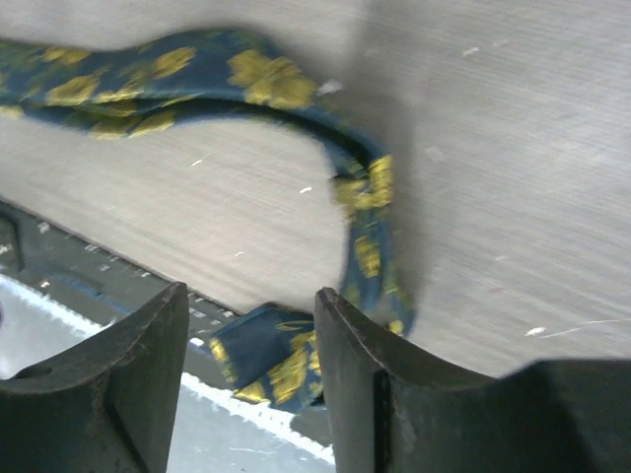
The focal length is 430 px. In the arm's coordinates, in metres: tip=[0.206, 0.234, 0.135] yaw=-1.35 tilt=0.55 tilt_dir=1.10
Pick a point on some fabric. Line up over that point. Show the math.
Fabric: at (204, 74)
Spot straight below the gripper: (331, 190)
Offset right in the picture ~ -0.063 m
Offset up in the picture ~ 0.056 m
Picture right, in the arm's axes = (cos(yaw), sin(yaw)) = (cos(-1.35), sin(-1.35)) = (0.219, -0.976)
Picture up, in the arm's axes = (-sin(yaw), cos(yaw)) = (0.976, 0.219)
Move = offset right * picture right + offset up * picture up = -0.063 * (0.219, -0.976) + 0.056 * (0.976, 0.219) = (0.041, 0.074) m
Goal = tip + move = (0.206, 0.234) + (0.041, 0.074) = (0.247, 0.308) m
Length of the move = sqrt(0.041**2 + 0.074**2) = 0.085 m
Lined up before moving (within 0.02 m)? 0.085 >= 0.02, so no
